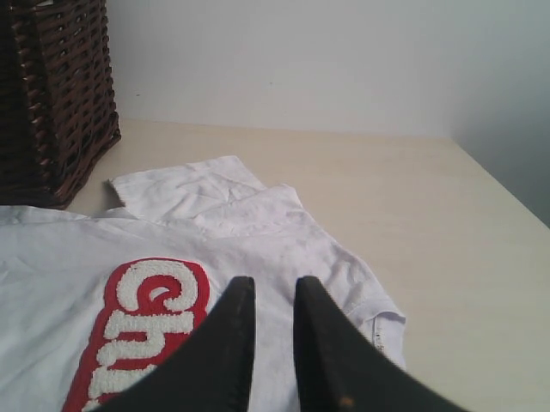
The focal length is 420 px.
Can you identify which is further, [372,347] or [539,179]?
[539,179]

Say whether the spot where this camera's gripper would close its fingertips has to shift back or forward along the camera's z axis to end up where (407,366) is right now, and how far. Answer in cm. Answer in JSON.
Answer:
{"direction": "forward", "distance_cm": 21.7}

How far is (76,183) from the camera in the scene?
19.16 inches

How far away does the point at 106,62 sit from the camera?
0.547 metres

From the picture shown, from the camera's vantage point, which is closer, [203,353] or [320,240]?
[203,353]

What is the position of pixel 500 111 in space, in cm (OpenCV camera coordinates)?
(37.7, -13.1, 71.1)

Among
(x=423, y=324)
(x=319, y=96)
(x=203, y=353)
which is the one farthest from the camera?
(x=319, y=96)

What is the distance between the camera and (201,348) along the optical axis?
7.9cm

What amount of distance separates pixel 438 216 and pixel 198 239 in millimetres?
301

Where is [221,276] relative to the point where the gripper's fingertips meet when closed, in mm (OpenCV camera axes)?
(-49, 50, 277)

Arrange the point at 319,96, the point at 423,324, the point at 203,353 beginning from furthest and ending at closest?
the point at 319,96 > the point at 423,324 > the point at 203,353

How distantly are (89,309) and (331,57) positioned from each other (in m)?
0.486

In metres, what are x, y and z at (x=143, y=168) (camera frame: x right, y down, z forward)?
(-0.172, -0.027, 0.559)

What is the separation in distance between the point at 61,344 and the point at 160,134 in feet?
1.288

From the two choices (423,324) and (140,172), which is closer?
(423,324)

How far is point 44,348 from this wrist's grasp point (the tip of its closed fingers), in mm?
267

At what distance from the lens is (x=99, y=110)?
0.539 metres

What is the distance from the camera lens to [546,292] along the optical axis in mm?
432

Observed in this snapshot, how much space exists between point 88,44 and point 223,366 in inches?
19.64

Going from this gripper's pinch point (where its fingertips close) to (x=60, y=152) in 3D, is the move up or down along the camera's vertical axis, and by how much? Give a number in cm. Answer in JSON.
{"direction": "up", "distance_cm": 7.0}

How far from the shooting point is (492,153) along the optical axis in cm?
76.1

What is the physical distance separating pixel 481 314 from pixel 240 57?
0.469 metres

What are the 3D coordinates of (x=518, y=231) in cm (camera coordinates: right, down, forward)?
(30.0, 5.1, 52.5)

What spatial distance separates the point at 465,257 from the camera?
0.466 metres

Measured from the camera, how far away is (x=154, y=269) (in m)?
0.393

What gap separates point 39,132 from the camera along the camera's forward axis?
41.4 cm

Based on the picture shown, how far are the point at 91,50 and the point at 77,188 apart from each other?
16.1cm
